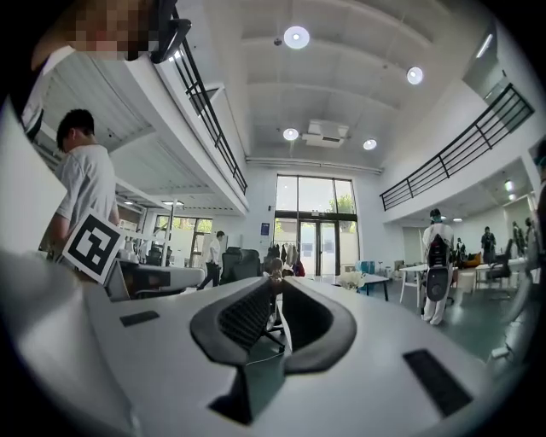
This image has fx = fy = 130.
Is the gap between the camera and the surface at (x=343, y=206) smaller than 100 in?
No.

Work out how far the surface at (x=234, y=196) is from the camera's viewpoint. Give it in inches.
It's about 133.6 in away.

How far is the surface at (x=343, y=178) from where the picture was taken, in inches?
That's 211.0 in.

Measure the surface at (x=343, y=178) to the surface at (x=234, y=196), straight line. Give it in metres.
Roughly 4.748 m.

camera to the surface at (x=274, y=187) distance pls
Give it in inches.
201.3 in, roughly.

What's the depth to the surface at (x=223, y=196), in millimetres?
That's 2987 mm.

